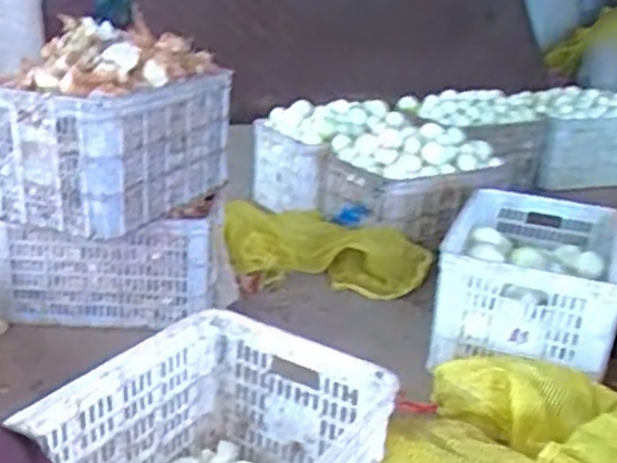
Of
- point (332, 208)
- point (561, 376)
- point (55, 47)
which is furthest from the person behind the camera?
point (332, 208)

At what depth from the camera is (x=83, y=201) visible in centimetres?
142.5

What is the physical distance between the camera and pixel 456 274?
1.426 m

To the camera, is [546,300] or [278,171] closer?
[546,300]

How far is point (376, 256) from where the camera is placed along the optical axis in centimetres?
190.8

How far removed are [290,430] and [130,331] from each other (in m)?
0.660

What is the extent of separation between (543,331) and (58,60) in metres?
1.102

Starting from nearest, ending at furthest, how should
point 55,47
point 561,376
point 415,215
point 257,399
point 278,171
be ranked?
point 257,399, point 561,376, point 55,47, point 415,215, point 278,171

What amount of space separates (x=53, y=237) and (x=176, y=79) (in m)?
0.441

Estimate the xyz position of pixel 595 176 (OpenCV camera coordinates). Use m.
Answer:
(0.866, -0.166, 2.248)

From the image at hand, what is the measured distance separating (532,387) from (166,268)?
0.811m

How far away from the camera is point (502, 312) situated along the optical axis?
1427mm

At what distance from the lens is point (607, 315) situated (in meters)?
1.286

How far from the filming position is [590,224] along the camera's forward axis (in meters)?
1.631

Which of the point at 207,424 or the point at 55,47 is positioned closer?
the point at 207,424

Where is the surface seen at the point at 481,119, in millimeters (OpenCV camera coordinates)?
(552, -360, 2360)

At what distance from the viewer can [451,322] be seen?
57.71 inches

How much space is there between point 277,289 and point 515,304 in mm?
666

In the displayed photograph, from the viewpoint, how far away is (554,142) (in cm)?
207.4

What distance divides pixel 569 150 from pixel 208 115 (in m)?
1.113

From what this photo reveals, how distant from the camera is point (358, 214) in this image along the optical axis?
204.1 cm

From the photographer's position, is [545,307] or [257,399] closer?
[257,399]

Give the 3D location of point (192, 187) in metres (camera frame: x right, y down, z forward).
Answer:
(-0.275, -0.103, 1.703)
